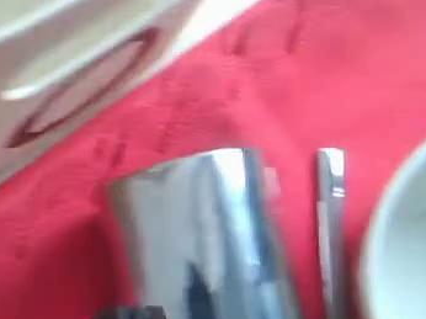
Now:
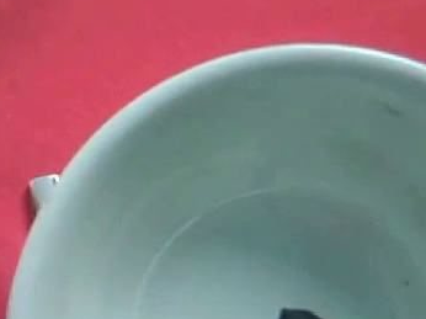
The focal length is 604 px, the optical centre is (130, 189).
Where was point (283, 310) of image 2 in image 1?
on the gripper
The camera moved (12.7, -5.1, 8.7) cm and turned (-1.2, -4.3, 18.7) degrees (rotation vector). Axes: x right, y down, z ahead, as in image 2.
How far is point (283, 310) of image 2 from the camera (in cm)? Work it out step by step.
Same point in image 1: it moves with the camera, so can't triangulate
Depth ≈ 11.7 cm
